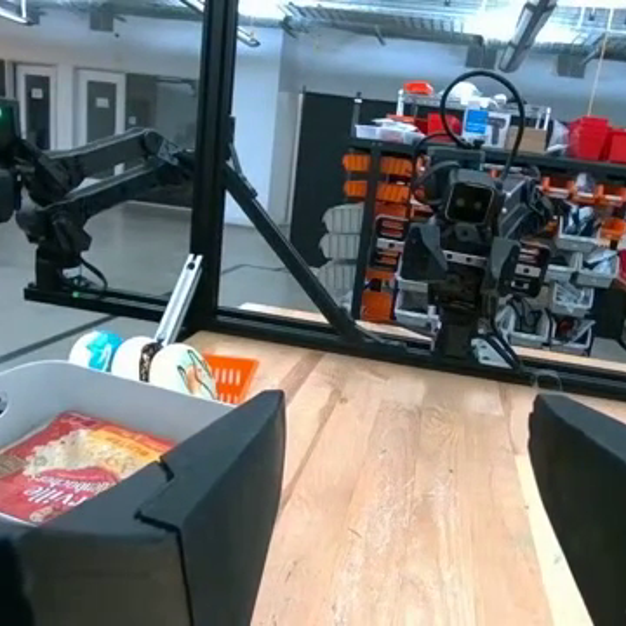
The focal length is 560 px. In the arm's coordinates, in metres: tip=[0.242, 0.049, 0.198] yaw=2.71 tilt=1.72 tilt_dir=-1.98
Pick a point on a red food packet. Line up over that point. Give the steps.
Red food packet: at (53, 461)
Going straight down, the gripper lands: below the picture
Offset right in the picture ≈ -0.188 m
Offset up in the picture ≈ 0.233 m
Picture right, in the arm's axes = (cos(yaw), sin(yaw)) = (cos(2.71), sin(2.71)) = (-0.908, 0.418)
Picture up, in the arm's axes = (-sin(yaw), cos(yaw)) = (-0.418, -0.908)
Move = offset right · picture right + offset up · picture up = -0.188 · (-0.908, 0.418) + 0.233 · (-0.418, -0.908) = (0.073, -0.290) m
Target = tip + move = (0.242, 0.049) + (0.073, -0.290) = (0.315, -0.241) m
Distance to move = √(0.073² + (-0.290)²) = 0.299 m
Lined up before moving (within 0.02 m)? 0.299 ≥ 0.02, so no
